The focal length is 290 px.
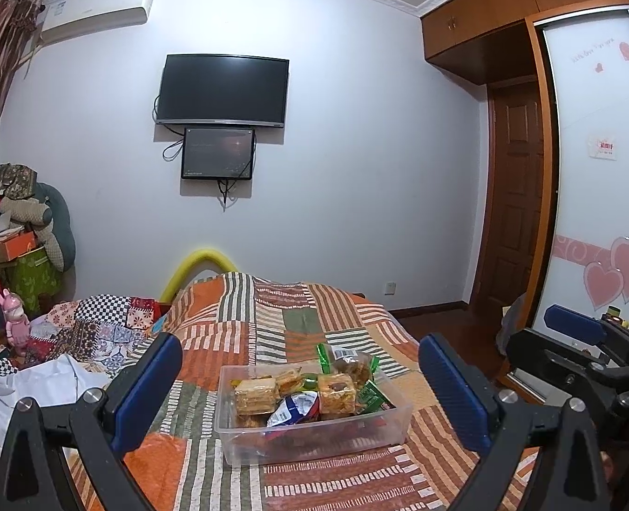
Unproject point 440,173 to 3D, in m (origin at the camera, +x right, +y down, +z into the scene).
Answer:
(0.959, -0.617, 1.960)

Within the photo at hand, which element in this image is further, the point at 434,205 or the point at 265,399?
the point at 434,205

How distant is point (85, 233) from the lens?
130.3 centimetres

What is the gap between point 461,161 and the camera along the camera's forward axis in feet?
6.567

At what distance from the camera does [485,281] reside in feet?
6.855

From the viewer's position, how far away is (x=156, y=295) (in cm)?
153.6

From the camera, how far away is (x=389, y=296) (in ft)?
6.818

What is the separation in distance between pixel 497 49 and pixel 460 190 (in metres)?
1.176

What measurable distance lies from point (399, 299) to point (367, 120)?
1.321 metres

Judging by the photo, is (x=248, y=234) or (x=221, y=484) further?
(x=248, y=234)

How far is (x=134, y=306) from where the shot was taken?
3.037ft

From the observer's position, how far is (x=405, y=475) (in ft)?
0.886

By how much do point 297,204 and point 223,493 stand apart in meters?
1.564

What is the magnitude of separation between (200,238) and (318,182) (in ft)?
2.534

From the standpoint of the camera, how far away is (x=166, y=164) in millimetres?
1393

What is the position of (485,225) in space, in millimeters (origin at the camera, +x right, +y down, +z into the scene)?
(1432, -247, 2086)

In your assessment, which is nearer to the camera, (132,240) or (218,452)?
(218,452)

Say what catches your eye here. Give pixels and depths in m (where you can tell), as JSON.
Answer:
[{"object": "quilt", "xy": [348, 488], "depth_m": 0.259}, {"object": "clear box", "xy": [310, 437]}]
